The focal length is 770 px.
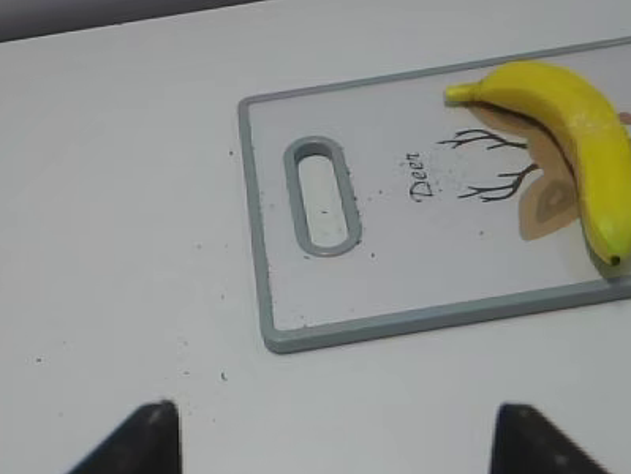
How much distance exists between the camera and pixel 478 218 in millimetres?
457

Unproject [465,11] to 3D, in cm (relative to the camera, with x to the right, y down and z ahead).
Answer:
(11.8, -17.7, 61.6)

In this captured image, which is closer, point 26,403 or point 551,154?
point 26,403

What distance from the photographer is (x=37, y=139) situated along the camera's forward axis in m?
0.55

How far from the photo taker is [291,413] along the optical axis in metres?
0.39

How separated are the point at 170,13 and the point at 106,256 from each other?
301mm

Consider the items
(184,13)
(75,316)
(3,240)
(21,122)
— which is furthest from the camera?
(184,13)

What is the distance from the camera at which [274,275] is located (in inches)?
17.44

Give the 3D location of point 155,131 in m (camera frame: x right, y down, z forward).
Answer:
(-0.112, -0.074, 0.547)

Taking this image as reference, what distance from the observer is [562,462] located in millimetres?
96

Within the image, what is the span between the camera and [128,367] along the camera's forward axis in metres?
0.41

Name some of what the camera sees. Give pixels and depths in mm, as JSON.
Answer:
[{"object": "plastic banana", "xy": [582, 152], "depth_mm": 449}, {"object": "white cutting board", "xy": [285, 278], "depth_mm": 440}]

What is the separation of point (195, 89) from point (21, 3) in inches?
7.86

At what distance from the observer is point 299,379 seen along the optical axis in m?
0.40

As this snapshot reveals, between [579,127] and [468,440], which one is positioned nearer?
[468,440]

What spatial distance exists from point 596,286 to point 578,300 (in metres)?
0.01

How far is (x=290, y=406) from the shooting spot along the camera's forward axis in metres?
0.39

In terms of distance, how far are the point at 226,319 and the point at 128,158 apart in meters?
0.16
